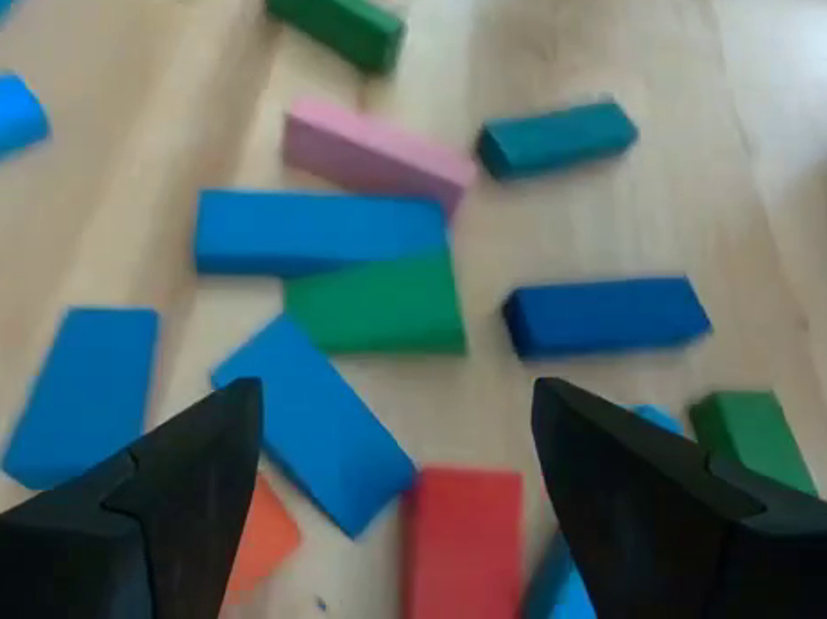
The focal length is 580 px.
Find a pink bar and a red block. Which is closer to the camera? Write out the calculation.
Pink bar: pixel (349, 147), depth ≈ 21.5 cm
Red block: pixel (466, 501), depth ≈ 15.3 cm
Compare the depths: 15.3 < 21.5
Answer: red block
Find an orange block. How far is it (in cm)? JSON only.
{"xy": [271, 539], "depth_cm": 15.5}
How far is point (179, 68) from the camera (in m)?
0.259
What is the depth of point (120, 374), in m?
0.169
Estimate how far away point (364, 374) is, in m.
0.195
